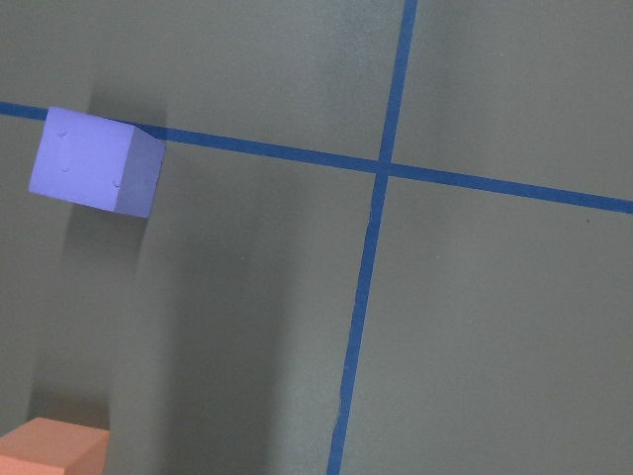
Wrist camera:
What depth would a depth sensor at the camera report for the point at x=37, y=132? 36.9 centimeters
Along the viewing direction, how far away is the point at x=342, y=38? 36.8 centimeters
In the actual world, the point at x=37, y=132 is how far from the point at x=87, y=419? 23.4 centimeters
the camera and the point at x=87, y=419 less than 60 centimeters apart? Reply YES or NO. YES
the camera and the point at x=550, y=201 more than 20 centimeters apart? Reply YES or NO. YES
